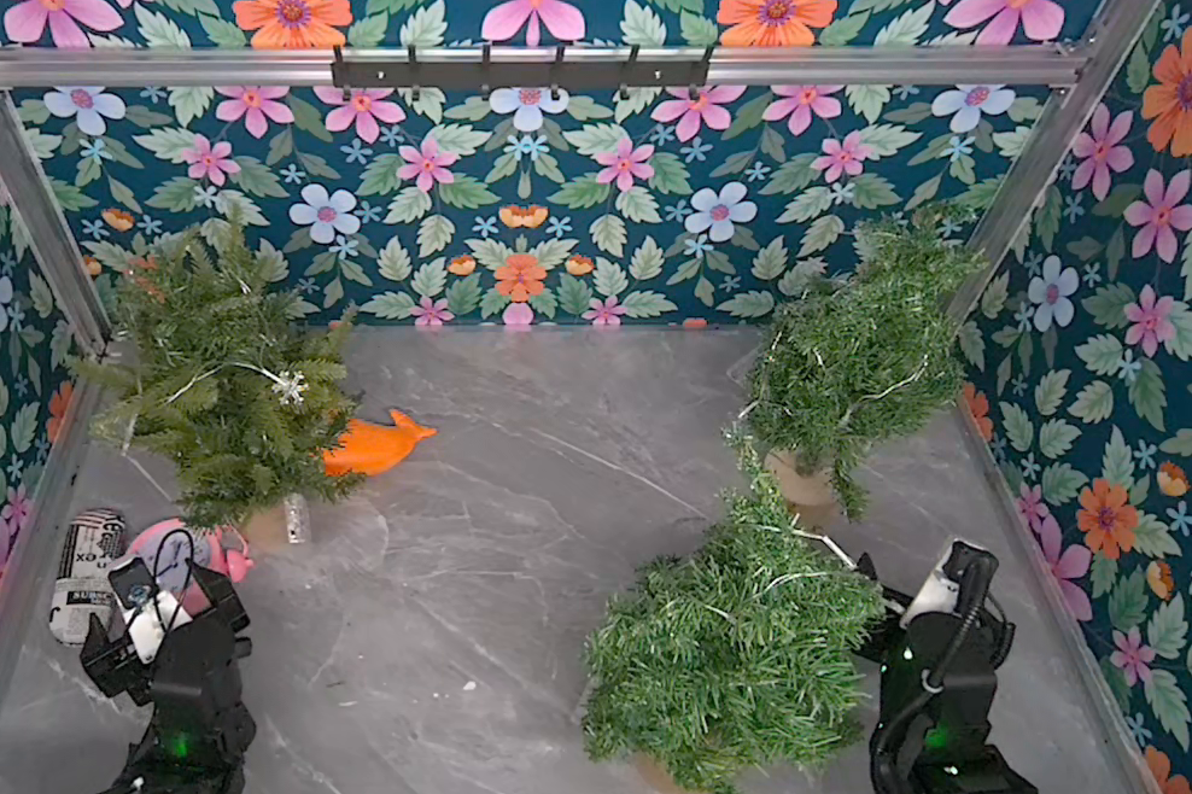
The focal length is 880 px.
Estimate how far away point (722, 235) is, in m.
1.152
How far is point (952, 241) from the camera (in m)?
1.150
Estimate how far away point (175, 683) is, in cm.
66.4
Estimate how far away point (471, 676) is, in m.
0.919
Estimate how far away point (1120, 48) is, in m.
0.918
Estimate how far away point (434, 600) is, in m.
0.971
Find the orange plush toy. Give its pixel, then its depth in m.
(367, 447), 1.060 m
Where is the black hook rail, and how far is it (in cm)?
(345, 74), 93.3 cm
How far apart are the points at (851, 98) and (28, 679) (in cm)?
109.6
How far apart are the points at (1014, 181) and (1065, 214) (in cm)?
7.5
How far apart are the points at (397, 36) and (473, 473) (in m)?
0.501
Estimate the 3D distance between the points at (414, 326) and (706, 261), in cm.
40.9
